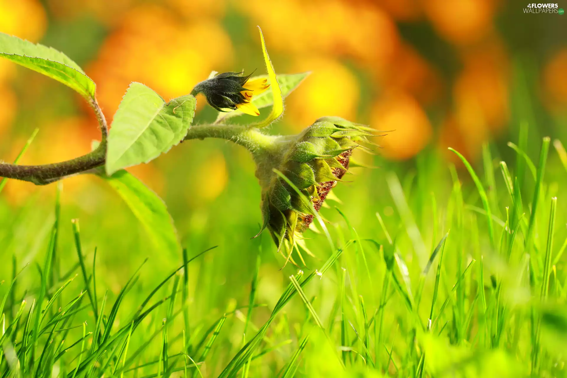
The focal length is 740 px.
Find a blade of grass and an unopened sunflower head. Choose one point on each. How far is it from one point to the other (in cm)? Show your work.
Blade of grass: pixel (481, 194), depth ≈ 34.7 cm
Unopened sunflower head: pixel (309, 175), depth ≈ 31.8 cm
Gap in the image plane ≈ 8.3 cm
Depth gap = 34.7 - 31.8 = 2.9 cm
Straight-line distance = √(gap in the image plane² + depth gap²) = √(8.3² + 2.9²) = 8.8 cm
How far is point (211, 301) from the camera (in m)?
0.419
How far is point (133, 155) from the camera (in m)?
0.266
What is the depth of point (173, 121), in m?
0.288
